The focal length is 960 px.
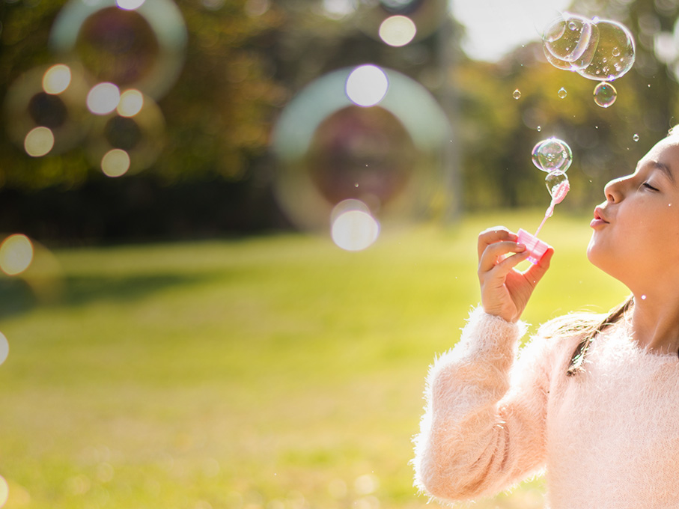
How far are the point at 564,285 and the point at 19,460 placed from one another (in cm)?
913

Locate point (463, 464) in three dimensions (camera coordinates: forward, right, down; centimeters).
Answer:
(174, 23, 39)

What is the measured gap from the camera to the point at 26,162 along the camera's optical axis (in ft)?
60.6

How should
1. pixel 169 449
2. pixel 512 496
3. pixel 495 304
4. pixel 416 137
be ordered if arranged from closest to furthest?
pixel 495 304
pixel 512 496
pixel 169 449
pixel 416 137

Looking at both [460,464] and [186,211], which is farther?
[186,211]

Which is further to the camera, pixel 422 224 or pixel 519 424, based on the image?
pixel 422 224

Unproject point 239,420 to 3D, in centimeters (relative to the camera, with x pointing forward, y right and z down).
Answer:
(765, -78, 131)

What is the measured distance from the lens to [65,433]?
735 cm

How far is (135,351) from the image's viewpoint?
1161cm

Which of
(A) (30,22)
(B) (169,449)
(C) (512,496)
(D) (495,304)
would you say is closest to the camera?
(D) (495,304)

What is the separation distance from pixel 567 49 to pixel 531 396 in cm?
96

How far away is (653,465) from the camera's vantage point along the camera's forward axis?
60.5 inches

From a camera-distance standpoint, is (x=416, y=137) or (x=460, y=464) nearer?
(x=460, y=464)

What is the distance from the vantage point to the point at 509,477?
182 centimetres

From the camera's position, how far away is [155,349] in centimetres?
1169

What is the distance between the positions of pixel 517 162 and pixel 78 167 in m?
10.3

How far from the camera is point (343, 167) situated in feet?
98.0

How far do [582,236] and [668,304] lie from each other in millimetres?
19815

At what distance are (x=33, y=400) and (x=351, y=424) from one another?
3220 millimetres

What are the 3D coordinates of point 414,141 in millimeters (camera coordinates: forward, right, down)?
(28961, 2286, -3445)

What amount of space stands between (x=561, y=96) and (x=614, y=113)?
1.47ft

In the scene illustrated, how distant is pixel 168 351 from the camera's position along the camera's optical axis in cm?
1156

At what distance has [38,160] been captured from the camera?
18.8 meters
